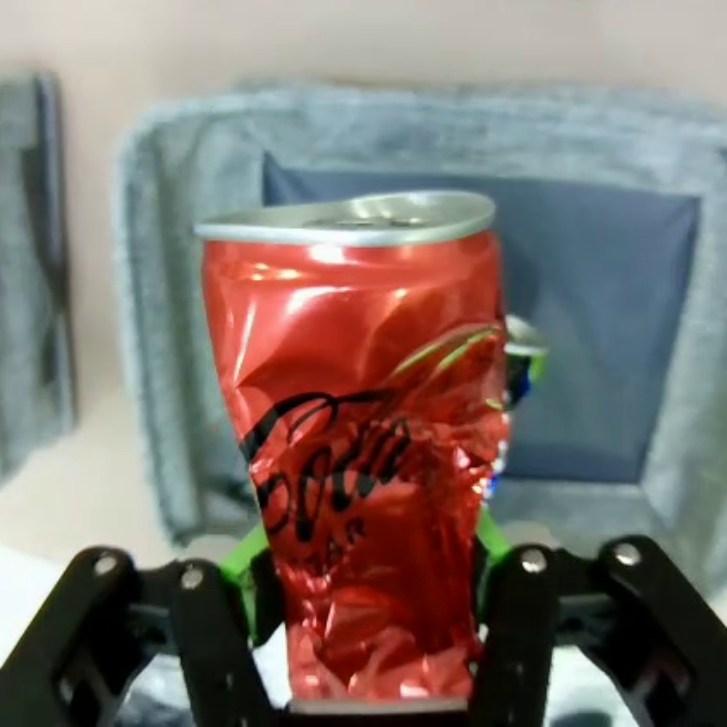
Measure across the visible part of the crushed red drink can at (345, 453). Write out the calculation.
Real size ≈ 4.5 cm
Opposite edges: (248, 462), (505, 439)
Size in the image = √((505 - 248)² + (462 - 439)²) = 258 px
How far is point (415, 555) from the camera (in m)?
0.108
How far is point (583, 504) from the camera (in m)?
0.314
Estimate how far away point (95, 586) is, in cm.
10.0
